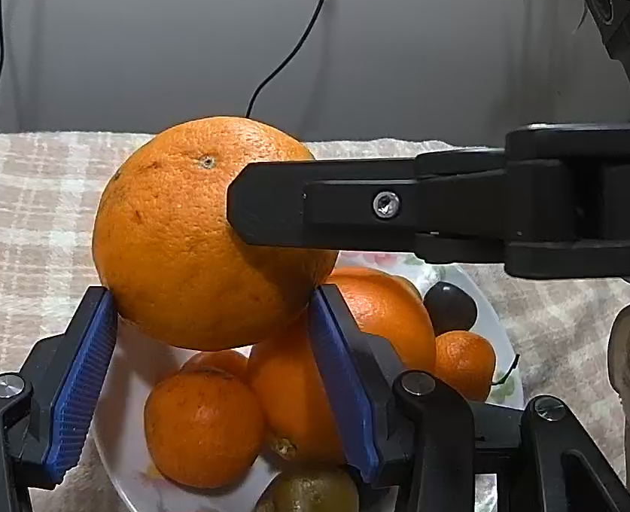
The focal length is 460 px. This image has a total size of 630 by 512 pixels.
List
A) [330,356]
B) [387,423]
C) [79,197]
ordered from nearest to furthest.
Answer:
[387,423] < [330,356] < [79,197]

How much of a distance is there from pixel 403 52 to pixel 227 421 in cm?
43.8

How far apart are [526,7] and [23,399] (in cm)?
57.8

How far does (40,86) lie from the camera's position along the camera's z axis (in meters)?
0.358

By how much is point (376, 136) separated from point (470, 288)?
1.170 feet

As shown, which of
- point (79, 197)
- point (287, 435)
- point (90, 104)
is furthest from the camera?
point (90, 104)

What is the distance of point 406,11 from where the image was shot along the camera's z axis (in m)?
0.415

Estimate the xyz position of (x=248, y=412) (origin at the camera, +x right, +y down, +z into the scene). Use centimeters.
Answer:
(-1.8, 4.6, 13.0)

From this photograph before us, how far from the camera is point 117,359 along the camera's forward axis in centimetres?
14.9

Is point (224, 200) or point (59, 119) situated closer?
point (224, 200)

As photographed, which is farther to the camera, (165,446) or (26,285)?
(26,285)

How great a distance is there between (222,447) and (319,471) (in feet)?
0.107

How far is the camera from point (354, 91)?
0.479 metres

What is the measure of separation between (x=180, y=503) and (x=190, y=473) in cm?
1.9

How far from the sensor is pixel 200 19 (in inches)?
14.19

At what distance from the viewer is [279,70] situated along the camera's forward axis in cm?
42.6

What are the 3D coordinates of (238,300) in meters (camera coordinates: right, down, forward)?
(-0.018, 0.011, 0.113)

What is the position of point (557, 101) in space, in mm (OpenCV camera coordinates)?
(373, -206, 597)

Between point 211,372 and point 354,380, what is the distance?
0.059m

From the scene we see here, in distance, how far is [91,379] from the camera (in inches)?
3.69

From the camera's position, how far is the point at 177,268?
0.356 feet

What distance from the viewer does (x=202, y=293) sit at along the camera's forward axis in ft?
0.361

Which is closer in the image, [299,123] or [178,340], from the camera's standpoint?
[178,340]
